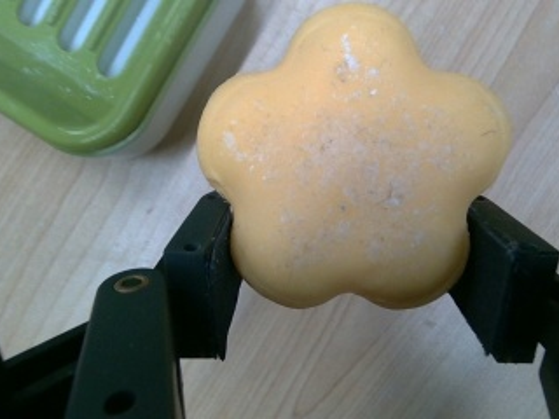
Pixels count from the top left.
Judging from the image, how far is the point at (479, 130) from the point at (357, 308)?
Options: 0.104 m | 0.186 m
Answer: 0.104 m
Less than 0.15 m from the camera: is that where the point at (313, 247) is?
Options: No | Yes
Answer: Yes
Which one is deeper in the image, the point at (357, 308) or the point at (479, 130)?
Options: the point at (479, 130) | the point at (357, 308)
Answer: the point at (357, 308)
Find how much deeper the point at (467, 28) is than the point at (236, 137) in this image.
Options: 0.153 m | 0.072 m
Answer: 0.072 m
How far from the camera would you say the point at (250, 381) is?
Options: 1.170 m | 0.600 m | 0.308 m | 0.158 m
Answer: 0.158 m
